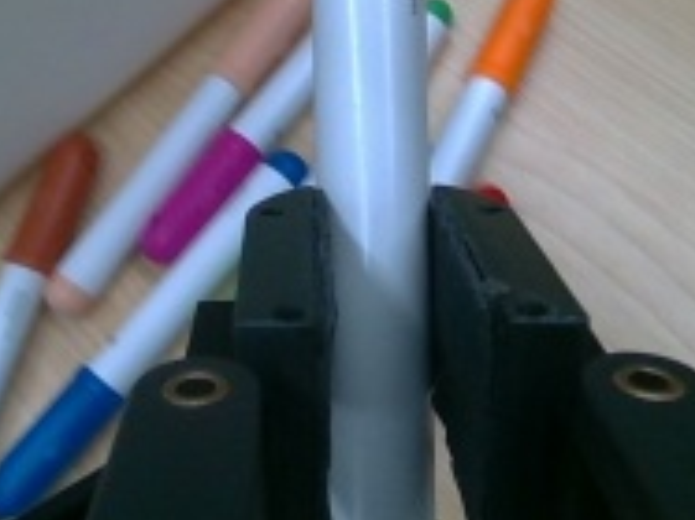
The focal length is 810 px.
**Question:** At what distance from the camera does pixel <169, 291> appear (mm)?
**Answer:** Maybe 237 mm.

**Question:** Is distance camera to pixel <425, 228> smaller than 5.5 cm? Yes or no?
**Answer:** no

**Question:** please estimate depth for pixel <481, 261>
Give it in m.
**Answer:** That's 0.083 m.

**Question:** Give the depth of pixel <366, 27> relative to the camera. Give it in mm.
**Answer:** Pixel <366, 27> sits about 98 mm away.

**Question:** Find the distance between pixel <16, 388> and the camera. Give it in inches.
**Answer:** The depth is 9.6 in.

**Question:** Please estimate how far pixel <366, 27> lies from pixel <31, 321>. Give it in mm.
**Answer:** It comes to 182 mm.

